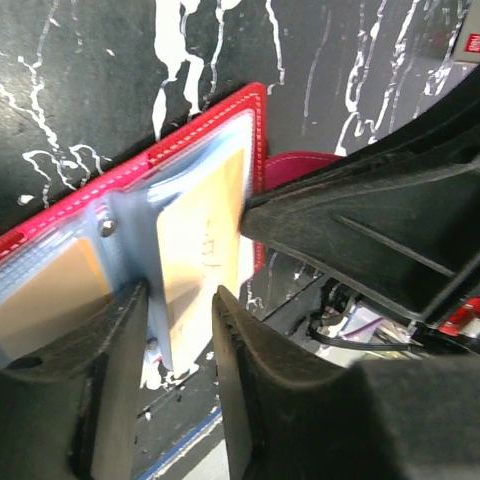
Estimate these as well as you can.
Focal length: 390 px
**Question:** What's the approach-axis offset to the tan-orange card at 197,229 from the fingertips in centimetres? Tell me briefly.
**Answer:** About 1.4 centimeters.

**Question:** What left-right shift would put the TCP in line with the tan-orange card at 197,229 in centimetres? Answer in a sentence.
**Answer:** My estimate is 0.7 centimeters right.

